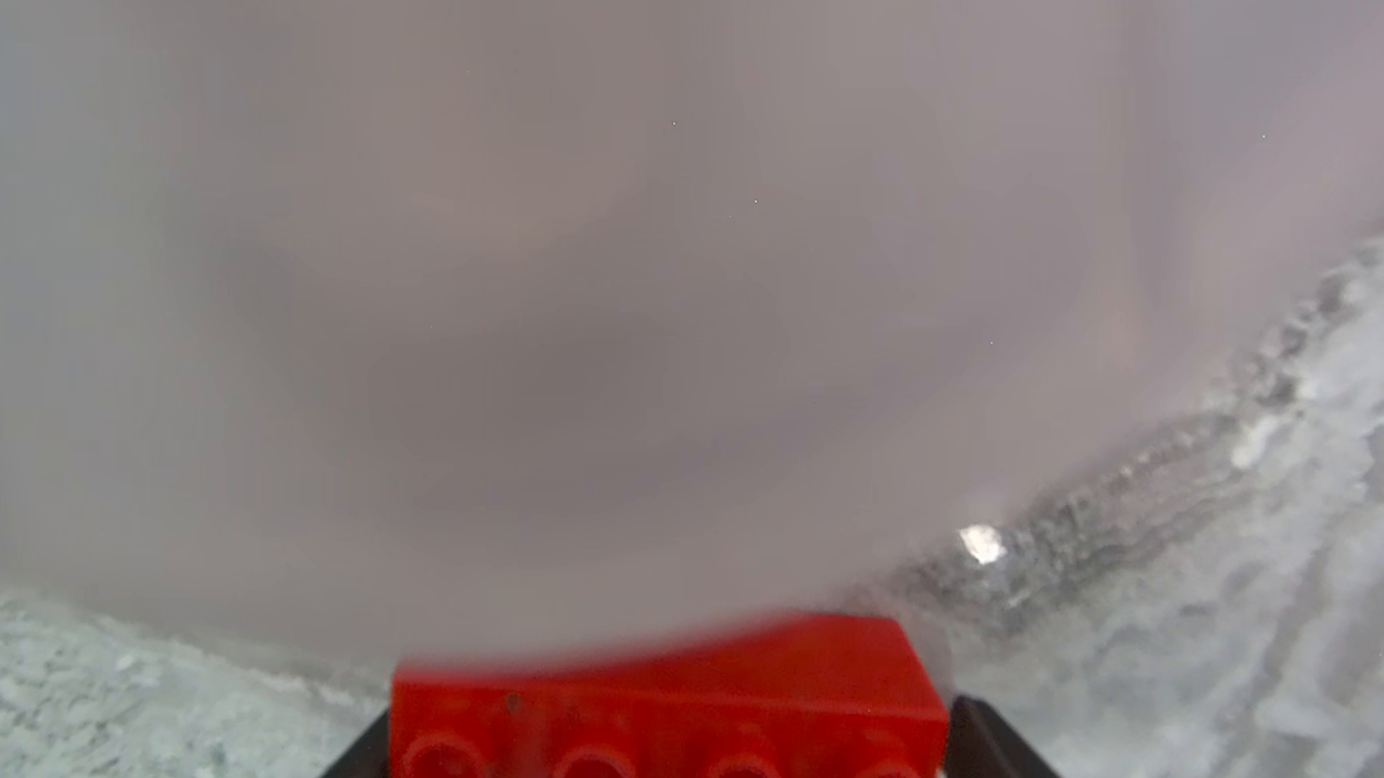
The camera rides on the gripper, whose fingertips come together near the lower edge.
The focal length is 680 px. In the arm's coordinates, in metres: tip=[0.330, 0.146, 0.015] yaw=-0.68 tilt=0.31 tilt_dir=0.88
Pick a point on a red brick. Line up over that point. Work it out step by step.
Red brick: pixel (659, 768)
Going straight down, the gripper lands at: (684, 742)
Offset right in the picture ≈ -0.003 m
Offset up in the picture ≈ 0.010 m (measured parallel to the ground, though from here the point appears below the landing spot)
Picture right, in the arm's axes = (cos(yaw), sin(yaw)) = (cos(-0.68), sin(-0.68)) = (0.778, -0.629)
Picture up, in the arm's axes = (-sin(yaw), cos(yaw)) = (0.629, 0.778)
Move = offset right × picture right + offset up × picture up = -0.003 × (0.778, -0.629) + 0.010 × (0.629, 0.778) = (0.004, 0.010) m
New position = tip + move = (0.330, 0.146) + (0.004, 0.010) = (0.334, 0.156) m
Length of the move = √(0.004² + 0.010²) = 0.011 m
Lined up to begin with (within 0.02 m)? 0.011 < 0.02, so yes
